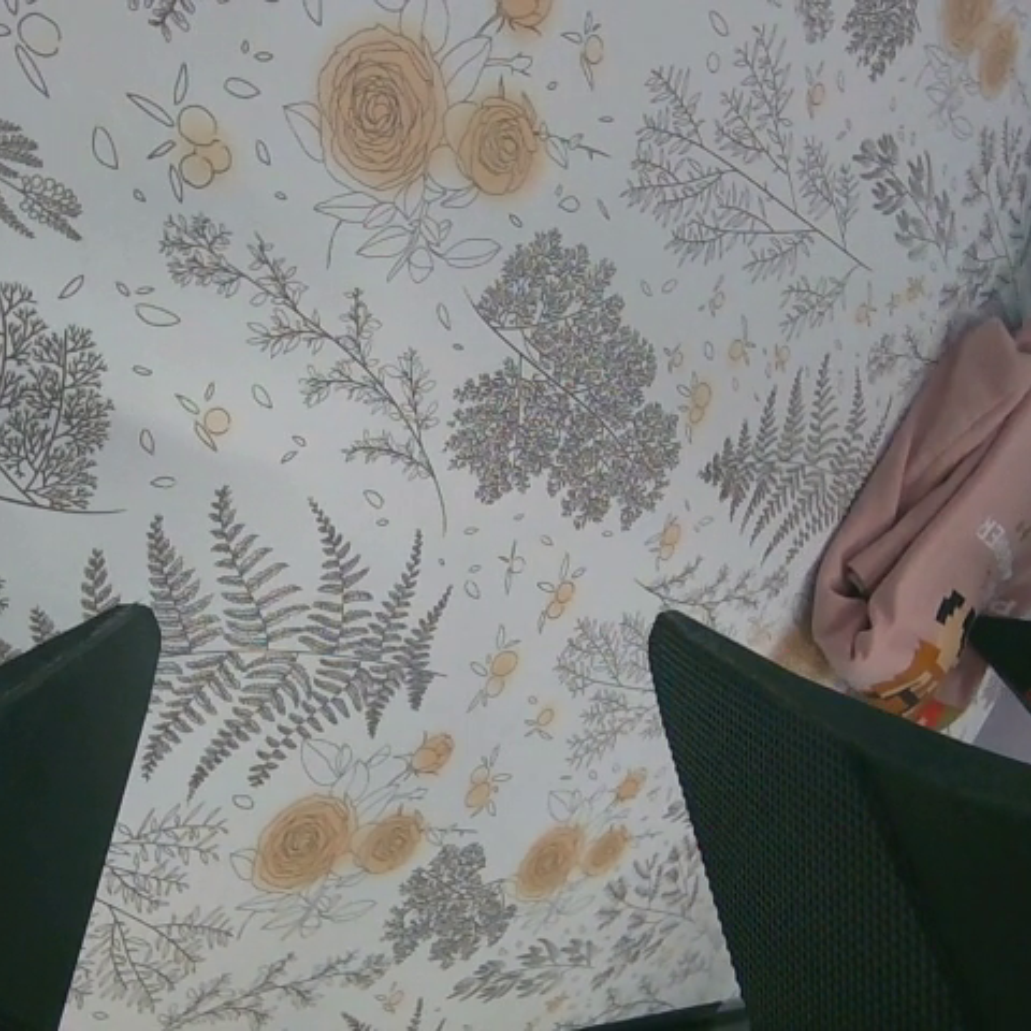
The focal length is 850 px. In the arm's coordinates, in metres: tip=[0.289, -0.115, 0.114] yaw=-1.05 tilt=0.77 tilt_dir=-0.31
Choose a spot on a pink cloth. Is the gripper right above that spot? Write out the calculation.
Pink cloth: at (982, 503)
Going straight down, the gripper lands at: (184, 474)
Gap right in the picture ≈ 0.414 m
Gap up in the picture ≈ -0.086 m
Picture right, in the arm's axes = (cos(yaw), sin(yaw)) = (cos(-1.05), sin(-1.05)) = (0.498, -0.867)
Picture up, in the arm's axes = (-sin(yaw), cos(yaw)) = (0.867, 0.498)
Move = gap right · picture right + gap up · picture up = 0.414 · (0.498, -0.867) + (-0.086) · (0.867, 0.498) = (0.132, -0.402) m
New position = tip + move = (0.289, -0.115) + (0.132, -0.402) = (0.421, -0.517) m
Distance to move = √(0.132² + (-0.402)²) = 0.423 m
Lined up (within 0.02 m)? 0.423 ≥ 0.02, so no
